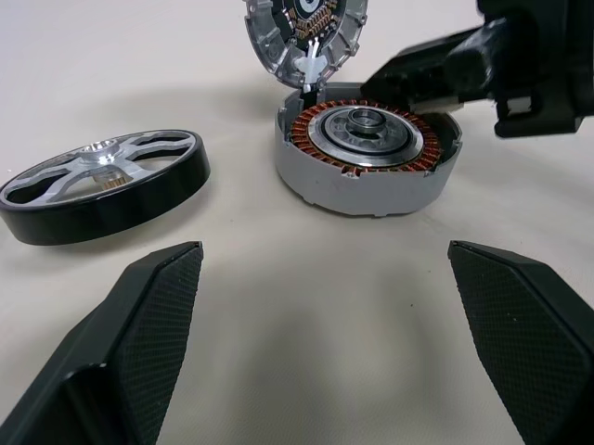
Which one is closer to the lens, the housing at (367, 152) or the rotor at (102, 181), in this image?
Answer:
rotor
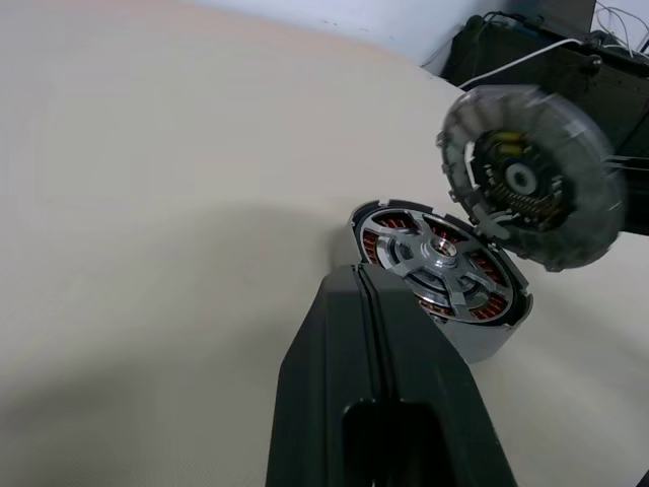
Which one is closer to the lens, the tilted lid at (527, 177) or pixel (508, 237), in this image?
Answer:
tilted lid at (527, 177)
